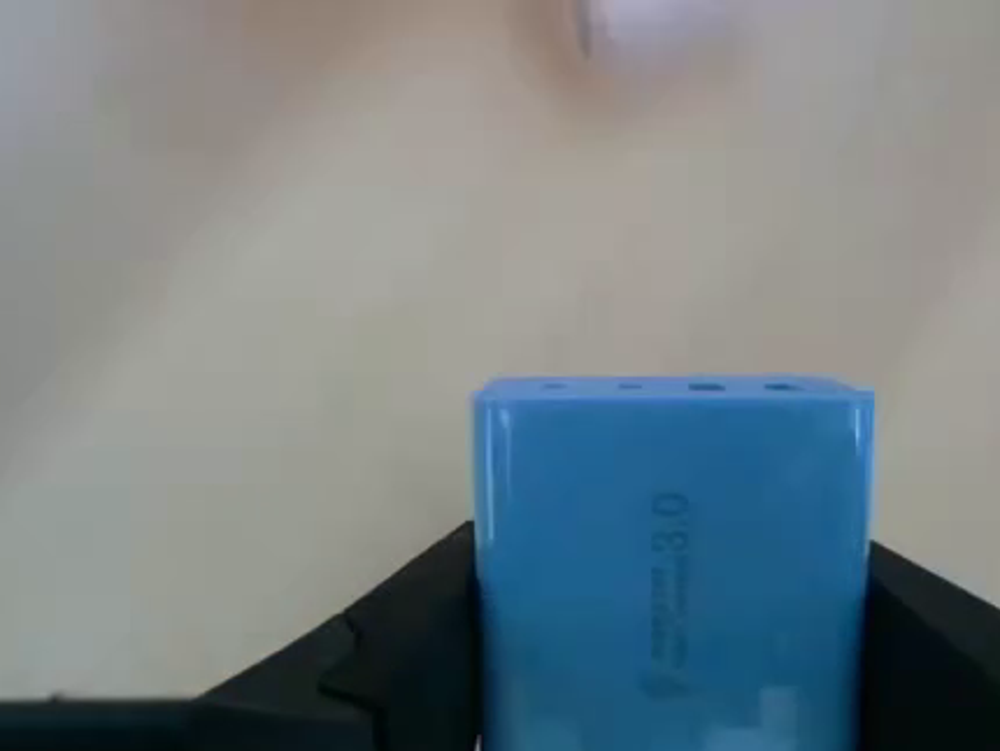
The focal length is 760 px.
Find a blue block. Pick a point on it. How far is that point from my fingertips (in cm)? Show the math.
Where the fingertips would meet: pixel (653, 557), depth ~ 11.0 cm
Blue block: pixel (673, 501), depth ~ 8.3 cm
Forward = object depth - fingertip depth = 8.3 - 11.0 = -2.7 cm
Right of the fingertips ~ 0.0 cm
Down from the fingertips ~ -1.1 cm
Distance = sqrt(forward**2 + right**2 + down**2) = sqrt((-2.7)**2 + 0.0**2 + (-1.1)**2) = 2.9 cm
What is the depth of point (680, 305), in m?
0.179
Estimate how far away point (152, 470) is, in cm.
15.5
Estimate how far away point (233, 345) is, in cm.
16.1
